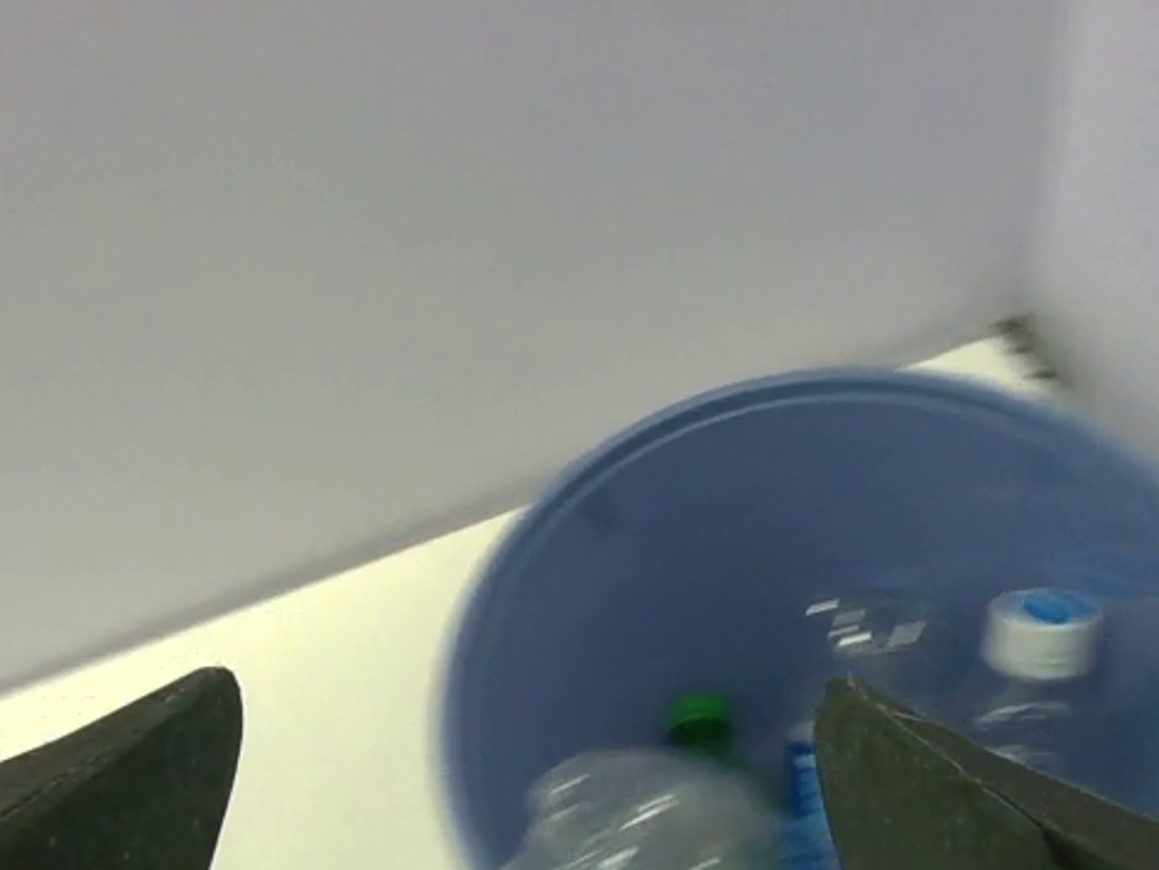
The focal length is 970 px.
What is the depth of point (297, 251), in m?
0.541
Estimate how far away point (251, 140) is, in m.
0.489
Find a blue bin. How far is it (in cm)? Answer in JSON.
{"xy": [662, 572], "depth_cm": 40.3}
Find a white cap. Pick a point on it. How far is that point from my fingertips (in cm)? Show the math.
Where the fingertips would meet: pixel (527, 696), depth ≈ 14.9 cm
White cap: pixel (1045, 633), depth ≈ 33.0 cm
Forward = object depth − fingertip depth = 33.0 − 14.9 = 18.1 cm
Right of the fingertips ≈ 17.5 cm
Down from the fingertips ≈ 0.1 cm
Straight-line distance = √(forward² + right² + down²) = √(18.1² + 17.5² + 0.1²) = 25.2 cm
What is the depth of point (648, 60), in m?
0.503
